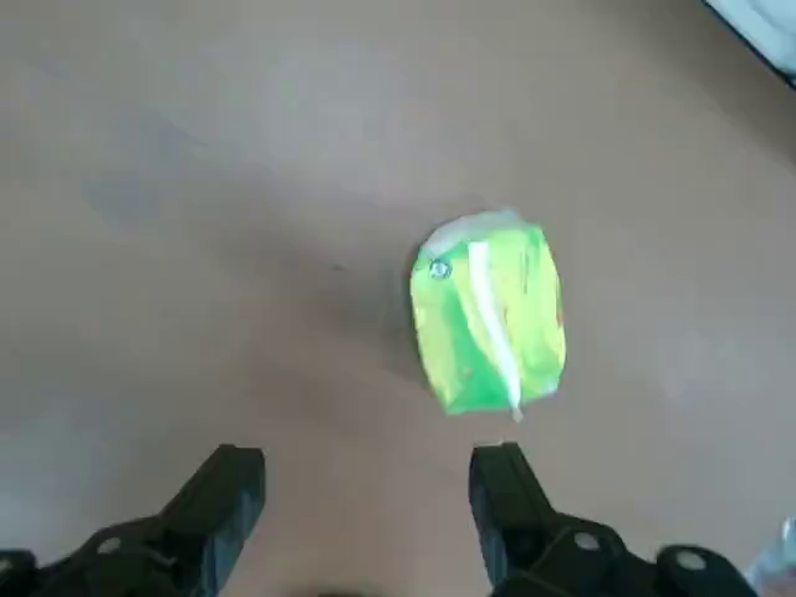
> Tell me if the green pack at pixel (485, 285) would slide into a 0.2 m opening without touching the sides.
Yes
